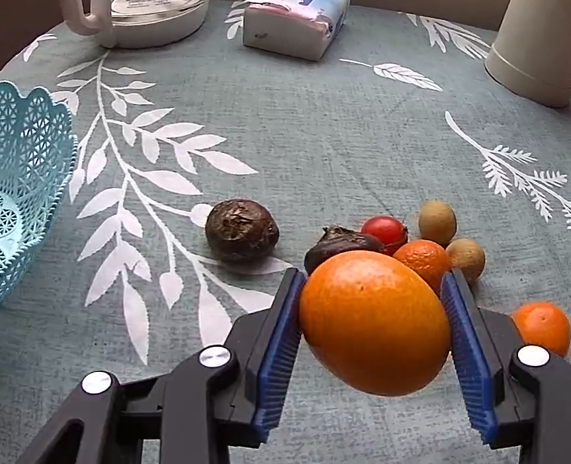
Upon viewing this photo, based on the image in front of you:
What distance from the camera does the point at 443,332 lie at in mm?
99

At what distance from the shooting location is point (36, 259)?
0.22 metres

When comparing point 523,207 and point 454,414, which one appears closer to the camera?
point 454,414

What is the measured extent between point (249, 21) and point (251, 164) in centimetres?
20.2

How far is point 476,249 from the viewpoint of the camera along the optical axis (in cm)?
22.0

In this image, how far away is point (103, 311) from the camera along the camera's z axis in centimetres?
20.7

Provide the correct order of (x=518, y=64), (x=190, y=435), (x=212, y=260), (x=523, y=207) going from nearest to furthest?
(x=190, y=435), (x=212, y=260), (x=523, y=207), (x=518, y=64)

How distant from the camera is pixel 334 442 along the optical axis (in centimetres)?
16.9

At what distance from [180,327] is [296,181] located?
13.1 centimetres

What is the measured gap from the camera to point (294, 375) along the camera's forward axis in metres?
0.19

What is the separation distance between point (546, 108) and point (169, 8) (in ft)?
1.49

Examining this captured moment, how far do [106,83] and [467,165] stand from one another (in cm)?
33.5

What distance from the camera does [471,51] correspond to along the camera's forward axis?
0.47 metres

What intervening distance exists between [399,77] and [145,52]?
0.909ft

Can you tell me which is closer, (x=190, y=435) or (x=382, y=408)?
(x=190, y=435)

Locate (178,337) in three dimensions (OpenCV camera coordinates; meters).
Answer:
(-0.057, 0.055, 0.203)

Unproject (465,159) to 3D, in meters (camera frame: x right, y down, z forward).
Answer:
(0.148, -0.059, 0.310)

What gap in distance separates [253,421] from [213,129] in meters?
0.27

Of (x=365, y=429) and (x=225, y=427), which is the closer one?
(x=225, y=427)

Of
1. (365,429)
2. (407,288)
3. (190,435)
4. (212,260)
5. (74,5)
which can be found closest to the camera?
(190,435)

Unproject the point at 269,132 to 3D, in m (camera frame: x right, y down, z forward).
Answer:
(-0.014, -0.077, 0.313)

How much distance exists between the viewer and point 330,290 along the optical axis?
104mm

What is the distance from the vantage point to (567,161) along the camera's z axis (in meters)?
0.32
